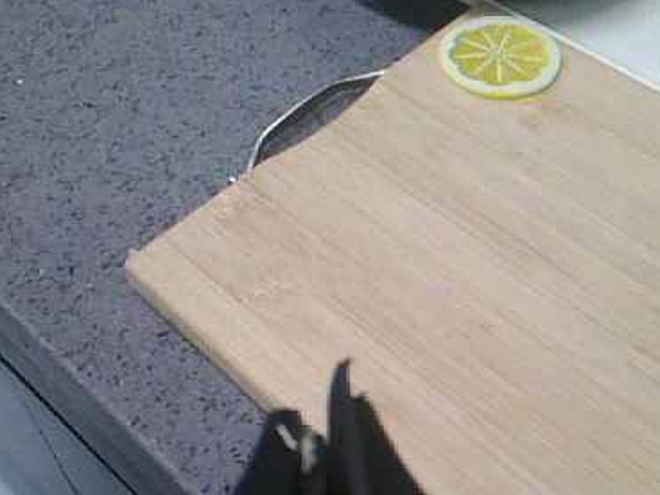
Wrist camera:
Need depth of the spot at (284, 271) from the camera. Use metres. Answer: 0.353 metres
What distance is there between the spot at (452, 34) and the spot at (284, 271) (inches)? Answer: 6.4 inches
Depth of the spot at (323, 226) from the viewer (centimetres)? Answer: 36.7 centimetres
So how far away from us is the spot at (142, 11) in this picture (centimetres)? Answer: 48.1 centimetres
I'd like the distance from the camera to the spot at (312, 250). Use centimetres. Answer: 36.0 centimetres
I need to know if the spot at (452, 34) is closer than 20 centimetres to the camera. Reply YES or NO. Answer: NO
